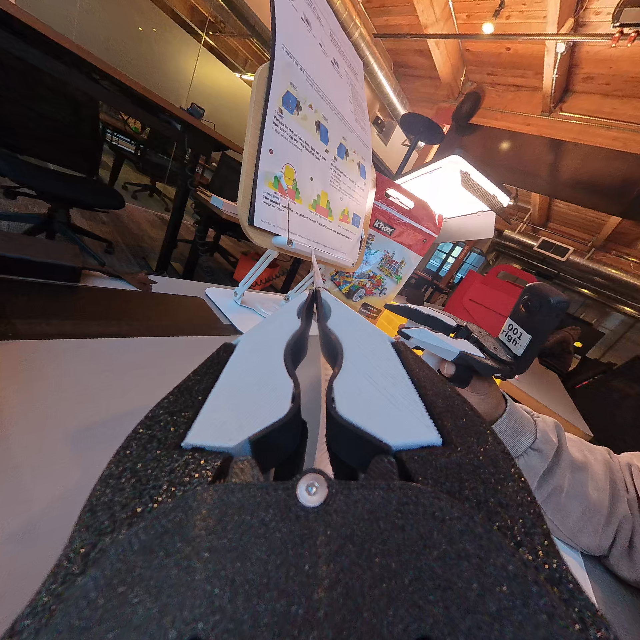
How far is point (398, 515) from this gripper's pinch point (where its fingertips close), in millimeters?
116

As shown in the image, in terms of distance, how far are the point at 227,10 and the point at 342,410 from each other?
16.571 feet

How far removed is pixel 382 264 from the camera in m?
0.676

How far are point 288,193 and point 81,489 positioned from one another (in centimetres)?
39.0

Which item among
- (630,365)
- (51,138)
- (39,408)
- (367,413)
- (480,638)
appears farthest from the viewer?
(51,138)

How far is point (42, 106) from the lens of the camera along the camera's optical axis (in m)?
1.359

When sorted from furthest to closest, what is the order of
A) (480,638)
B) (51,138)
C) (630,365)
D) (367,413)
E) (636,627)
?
1. (51,138)
2. (630,365)
3. (636,627)
4. (367,413)
5. (480,638)

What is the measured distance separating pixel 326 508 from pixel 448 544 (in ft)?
0.069

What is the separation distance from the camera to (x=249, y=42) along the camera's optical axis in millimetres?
3676

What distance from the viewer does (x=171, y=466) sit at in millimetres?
59

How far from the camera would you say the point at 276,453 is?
0.071 meters

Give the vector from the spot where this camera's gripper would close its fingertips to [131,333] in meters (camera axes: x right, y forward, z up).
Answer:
(-0.224, 0.165, -0.030)

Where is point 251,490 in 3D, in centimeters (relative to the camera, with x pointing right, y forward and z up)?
(-1.3, 5.2, -3.3)

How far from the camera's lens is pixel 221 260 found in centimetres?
290.8

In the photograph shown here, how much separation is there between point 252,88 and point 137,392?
37.8 cm

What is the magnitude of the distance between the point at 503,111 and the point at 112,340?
16.399ft

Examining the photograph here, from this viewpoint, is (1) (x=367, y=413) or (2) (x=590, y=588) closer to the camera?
(1) (x=367, y=413)

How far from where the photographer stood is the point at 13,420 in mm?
189

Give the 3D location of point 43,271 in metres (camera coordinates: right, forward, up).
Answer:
(-0.332, 0.322, 0.058)

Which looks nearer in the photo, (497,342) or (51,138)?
(497,342)

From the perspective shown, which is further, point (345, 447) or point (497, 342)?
point (497, 342)

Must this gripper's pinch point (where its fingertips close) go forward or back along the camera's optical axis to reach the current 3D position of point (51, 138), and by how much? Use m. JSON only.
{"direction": "forward", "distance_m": 1.287}

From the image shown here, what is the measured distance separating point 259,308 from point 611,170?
4.576 meters

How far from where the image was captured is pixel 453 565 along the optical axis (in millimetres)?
43

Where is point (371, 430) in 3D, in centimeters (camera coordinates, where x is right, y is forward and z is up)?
(1.3, 6.7, -2.8)

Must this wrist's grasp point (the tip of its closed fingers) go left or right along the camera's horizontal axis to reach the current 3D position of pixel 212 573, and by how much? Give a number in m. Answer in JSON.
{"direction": "left", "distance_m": 0.017}

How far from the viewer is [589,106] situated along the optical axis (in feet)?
9.909
